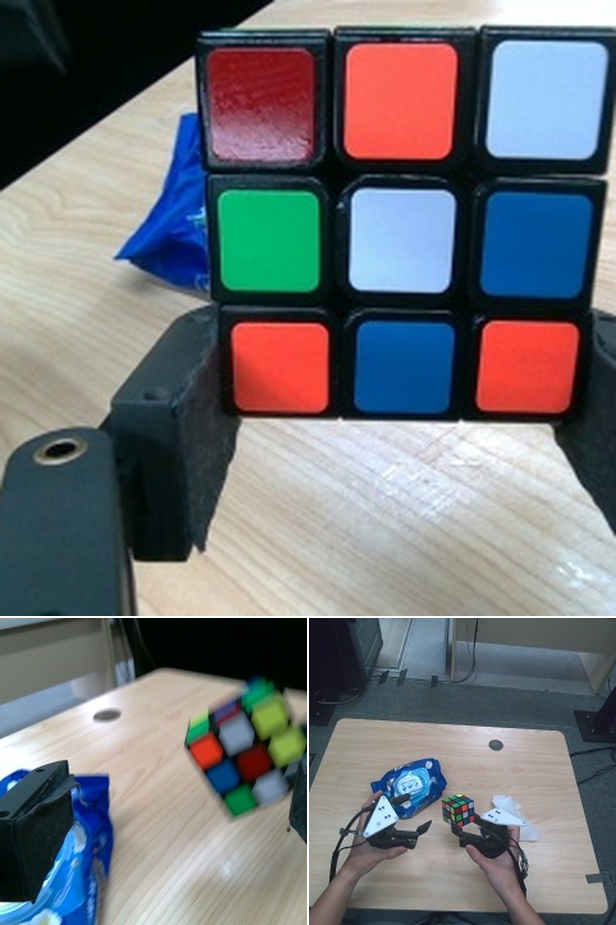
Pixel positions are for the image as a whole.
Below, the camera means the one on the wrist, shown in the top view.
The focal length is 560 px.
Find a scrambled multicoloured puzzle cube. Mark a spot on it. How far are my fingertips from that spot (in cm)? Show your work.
Where the fingertips would meet: pixel (391, 340), depth ≈ 11.2 cm
Scrambled multicoloured puzzle cube: pixel (404, 224), depth ≈ 8.1 cm
Forward = object depth - fingertip depth = 8.1 - 11.2 = -3.1 cm
Right of the fingertips ≈ -0.1 cm
Down from the fingertips ≈ -1.9 cm
Distance = √(forward² + right² + down²) = √((-3.1)² + (-0.1)² + (-1.9)²) = 3.6 cm
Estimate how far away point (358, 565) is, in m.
0.17
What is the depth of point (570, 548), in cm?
15.8
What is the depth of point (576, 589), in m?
0.15
